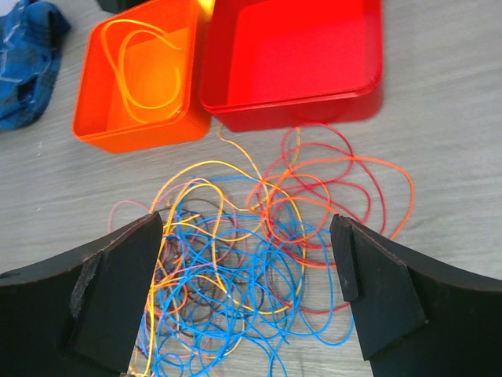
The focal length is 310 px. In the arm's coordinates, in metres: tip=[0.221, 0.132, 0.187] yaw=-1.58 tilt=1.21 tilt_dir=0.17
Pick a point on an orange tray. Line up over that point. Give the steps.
Orange tray: at (166, 97)
Where the gripper would land: (324, 253)
Offset right in the image ≈ -0.202 m
Offset up in the image ≈ 0.219 m
Image right, in the arm's axes = (cos(yaw), sin(yaw)) = (cos(-1.58), sin(-1.58)) = (-0.009, -1.000)
Image up, in the arm's axes = (-sin(yaw), cos(yaw)) = (1.000, -0.009)
Move = offset right × image right + offset up × image up = -0.202 × (-0.009, -1.000) + 0.219 × (1.000, -0.009) = (0.221, 0.200) m
Goal = tip + move = (0.221, 0.132) + (0.221, 0.200) = (0.442, 0.332) m
Length of the move = √(0.221² + 0.200²) = 0.298 m
Lined up already (within 0.02 m)? 0.298 ≥ 0.02, so no
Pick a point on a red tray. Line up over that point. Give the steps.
Red tray: at (288, 62)
Where the gripper would land: (324, 253)
Offset right in the image ≈ -0.026 m
Offset up in the image ≈ 0.223 m
Image right, in the arm's axes = (cos(yaw), sin(yaw)) = (cos(-1.58), sin(-1.58)) = (-0.009, -1.000)
Image up, in the arm's axes = (-sin(yaw), cos(yaw)) = (1.000, -0.009)
Move = offset right × image right + offset up × image up = -0.026 × (-0.009, -1.000) + 0.223 × (1.000, -0.009) = (0.223, 0.024) m
Goal = tip + move = (0.221, 0.132) + (0.223, 0.024) = (0.444, 0.156) m
Length of the move = √(0.223² + 0.024²) = 0.224 m
Lined up already (within 0.02 m)? 0.224 ≥ 0.02, so no
